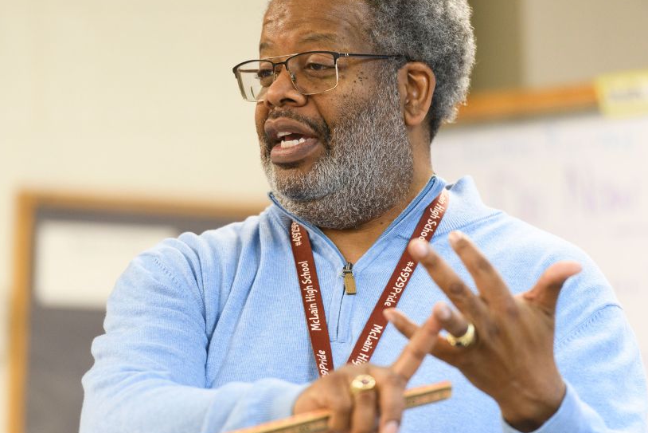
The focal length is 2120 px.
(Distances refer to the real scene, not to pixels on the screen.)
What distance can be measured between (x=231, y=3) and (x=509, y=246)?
11.0 ft

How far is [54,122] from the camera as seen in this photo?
572 cm

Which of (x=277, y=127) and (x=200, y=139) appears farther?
(x=200, y=139)

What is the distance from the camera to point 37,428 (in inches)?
219

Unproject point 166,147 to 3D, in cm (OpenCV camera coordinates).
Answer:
(-43, -19, 581)

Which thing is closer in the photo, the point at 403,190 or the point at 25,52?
the point at 403,190

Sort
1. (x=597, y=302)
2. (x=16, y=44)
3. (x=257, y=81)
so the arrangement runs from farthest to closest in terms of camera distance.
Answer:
1. (x=16, y=44)
2. (x=257, y=81)
3. (x=597, y=302)

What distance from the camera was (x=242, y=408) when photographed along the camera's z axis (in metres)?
2.09

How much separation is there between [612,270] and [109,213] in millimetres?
1384

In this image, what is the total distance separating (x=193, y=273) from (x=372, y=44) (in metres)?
0.42

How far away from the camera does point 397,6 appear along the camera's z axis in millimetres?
2942

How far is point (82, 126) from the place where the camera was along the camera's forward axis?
574 cm

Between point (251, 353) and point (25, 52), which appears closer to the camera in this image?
point (251, 353)

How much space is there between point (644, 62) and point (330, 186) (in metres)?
3.83

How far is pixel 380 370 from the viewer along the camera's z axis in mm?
1946

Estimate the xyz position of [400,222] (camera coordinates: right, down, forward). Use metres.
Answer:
(0.10, 0.01, 2.79)

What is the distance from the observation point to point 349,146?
281 centimetres

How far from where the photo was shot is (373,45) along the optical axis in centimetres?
287

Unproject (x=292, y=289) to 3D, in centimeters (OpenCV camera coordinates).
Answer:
(-4, 9, 269)

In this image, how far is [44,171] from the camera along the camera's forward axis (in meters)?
5.70

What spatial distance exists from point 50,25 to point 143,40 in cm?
26

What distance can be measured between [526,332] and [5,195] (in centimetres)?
381

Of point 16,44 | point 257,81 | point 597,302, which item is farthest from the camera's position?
point 16,44
